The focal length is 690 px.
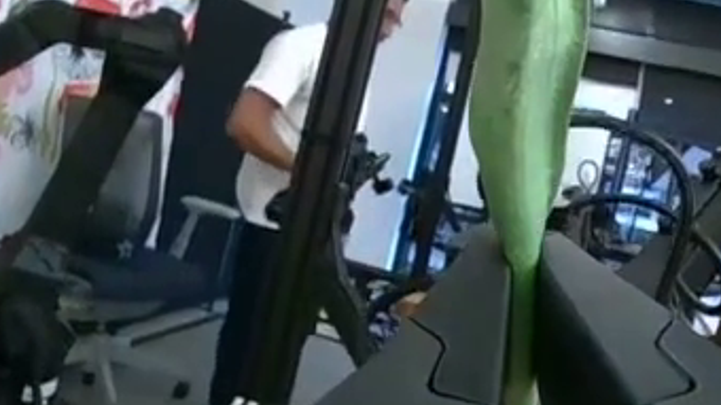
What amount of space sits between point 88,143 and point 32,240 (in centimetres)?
10.2

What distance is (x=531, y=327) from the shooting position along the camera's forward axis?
9.5 centimetres

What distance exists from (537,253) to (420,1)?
4.692 m

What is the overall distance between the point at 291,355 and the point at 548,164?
515mm

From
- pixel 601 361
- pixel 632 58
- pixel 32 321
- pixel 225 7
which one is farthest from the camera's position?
pixel 632 58

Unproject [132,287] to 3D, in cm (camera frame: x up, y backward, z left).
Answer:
(-29.9, -265.4, 80.5)

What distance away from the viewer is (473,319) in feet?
0.247

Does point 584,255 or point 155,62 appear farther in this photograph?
point 155,62

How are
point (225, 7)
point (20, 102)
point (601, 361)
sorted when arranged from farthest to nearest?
point (225, 7) > point (20, 102) > point (601, 361)

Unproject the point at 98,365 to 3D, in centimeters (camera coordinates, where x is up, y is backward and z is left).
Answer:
(-60.5, -279.5, 96.3)

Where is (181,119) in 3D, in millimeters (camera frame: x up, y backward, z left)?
(372, -3165, 775)

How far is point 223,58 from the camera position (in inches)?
131.59

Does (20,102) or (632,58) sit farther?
(632,58)

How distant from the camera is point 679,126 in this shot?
4.349 metres

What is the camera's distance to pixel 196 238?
3.050 metres

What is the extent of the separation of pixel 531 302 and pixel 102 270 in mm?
2690

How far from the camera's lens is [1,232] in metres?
2.651

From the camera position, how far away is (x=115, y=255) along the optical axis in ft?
8.886

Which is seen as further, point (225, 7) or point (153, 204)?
point (225, 7)

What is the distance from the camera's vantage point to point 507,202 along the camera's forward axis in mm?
94

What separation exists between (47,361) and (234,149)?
2.831 metres

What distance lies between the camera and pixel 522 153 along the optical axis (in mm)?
94

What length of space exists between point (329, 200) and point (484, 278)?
19.26 inches
